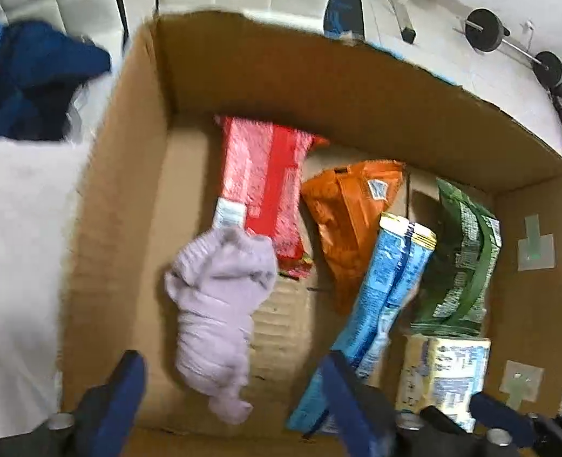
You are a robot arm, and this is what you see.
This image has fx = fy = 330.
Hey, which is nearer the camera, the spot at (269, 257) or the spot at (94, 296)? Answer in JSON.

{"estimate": "spot at (94, 296)"}

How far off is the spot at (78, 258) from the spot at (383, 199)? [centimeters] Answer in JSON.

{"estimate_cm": 17.7}

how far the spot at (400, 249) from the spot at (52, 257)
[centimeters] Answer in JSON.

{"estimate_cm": 23.8}

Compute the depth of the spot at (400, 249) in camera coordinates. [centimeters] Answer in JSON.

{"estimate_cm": 19.0}

